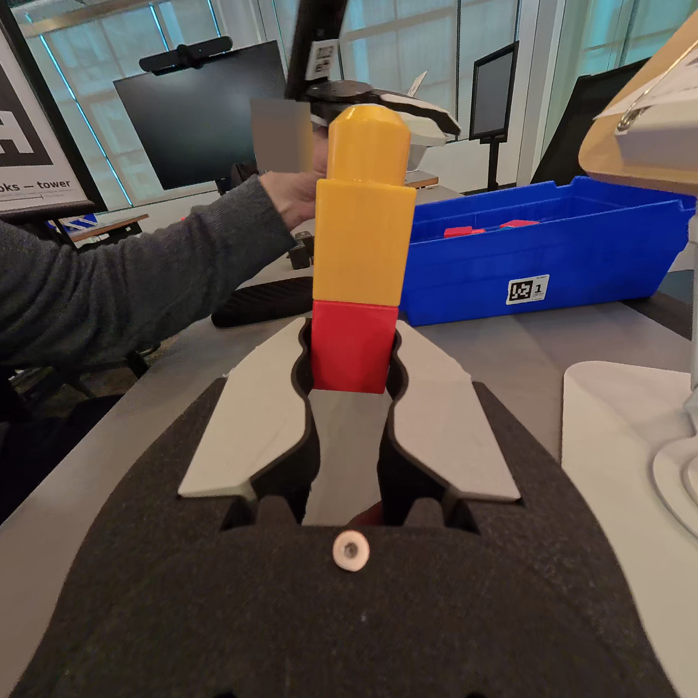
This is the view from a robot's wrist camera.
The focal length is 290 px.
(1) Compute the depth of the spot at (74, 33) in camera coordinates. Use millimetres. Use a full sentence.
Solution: Measured from the camera, the spot at (74, 33) is 3613 millimetres away.
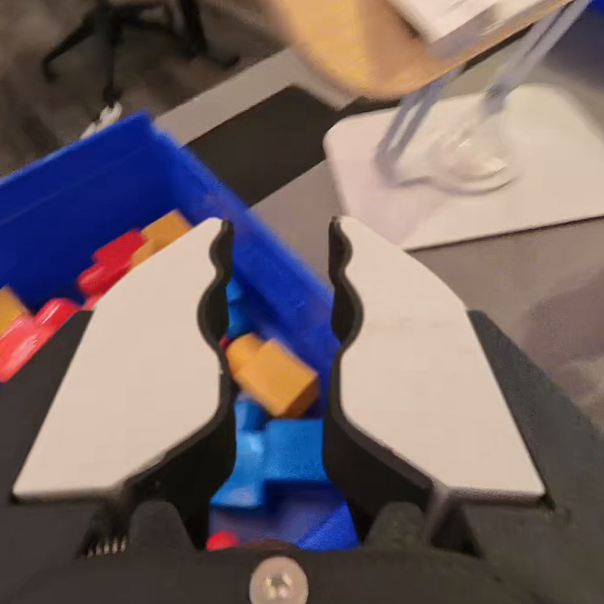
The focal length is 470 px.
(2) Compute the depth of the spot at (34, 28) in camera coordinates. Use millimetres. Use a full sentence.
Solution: Measured from the camera, the spot at (34, 28) is 2200 millimetres away.
